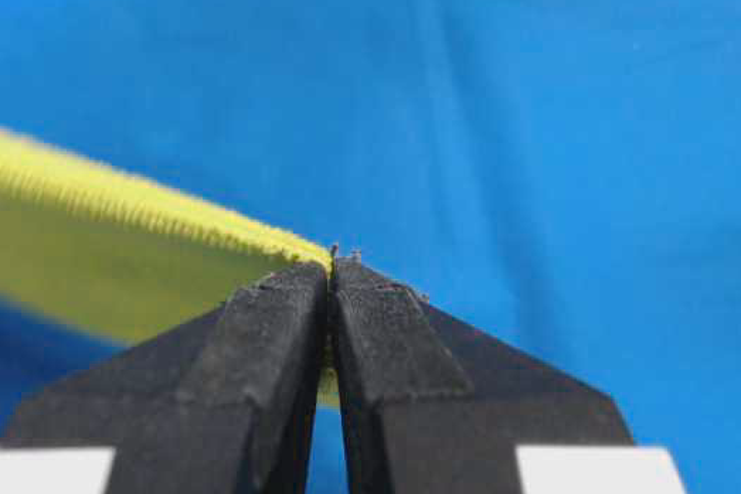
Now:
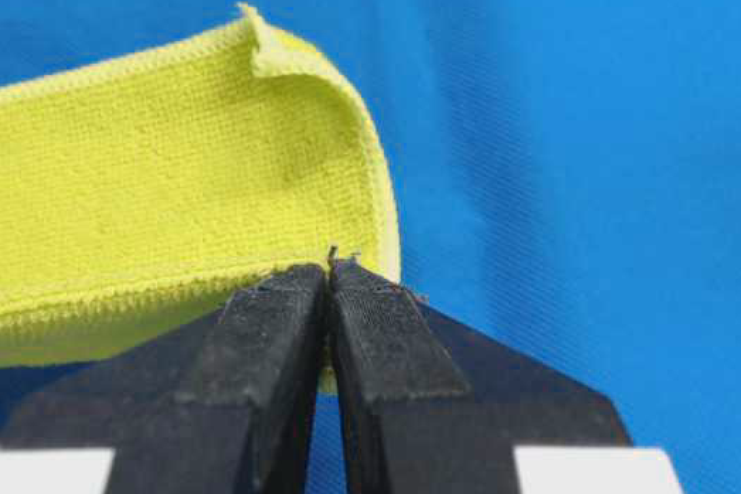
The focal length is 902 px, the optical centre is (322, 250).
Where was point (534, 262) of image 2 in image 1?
[536, 315]
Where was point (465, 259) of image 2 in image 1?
[491, 314]
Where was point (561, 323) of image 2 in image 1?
[554, 353]
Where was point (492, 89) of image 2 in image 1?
[508, 207]
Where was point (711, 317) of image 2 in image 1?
[652, 350]
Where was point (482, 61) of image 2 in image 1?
[501, 189]
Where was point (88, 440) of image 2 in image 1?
on the gripper
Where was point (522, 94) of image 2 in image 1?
[527, 209]
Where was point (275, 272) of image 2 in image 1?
moved
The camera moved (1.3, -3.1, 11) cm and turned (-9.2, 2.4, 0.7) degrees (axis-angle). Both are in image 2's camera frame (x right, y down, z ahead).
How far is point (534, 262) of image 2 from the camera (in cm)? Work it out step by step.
Match in image 1: (536, 315)
Lens distortion: small
Corrected for the turn = (536, 315) rotated by (9.2, -2.4, -0.7) degrees = (497, 168)
Disparity in y = 168 - 262 = -94 px
Pixels from centre = 168 - 250 = -82 px
Depth = (focal length * move down - pixels from centre * move ahead) / disparity = (902 * (-3.1) - (-82) * 11) / (-94) = (-2796.2 - (-902)) / (-94) = -1894.2 / (-94) = 20.2 cm
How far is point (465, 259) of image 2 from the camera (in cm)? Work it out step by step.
Match in image 1: (491, 314)
Lens distortion: small
Corrected for the turn = (491, 314) rotated by (9.2, -2.4, -0.7) degrees = (452, 167)
Disparity in y = 167 - 259 = -92 px
Pixels from centre = 167 - 250 = -83 px
Depth = (focal length * move down - pixels from centre * move ahead) / disparity = (902 * (-3.1) - (-83) * 11) / (-92) = (-2796.2 - (-913)) / (-92) = -1883.2 / (-92) = 20.5 cm
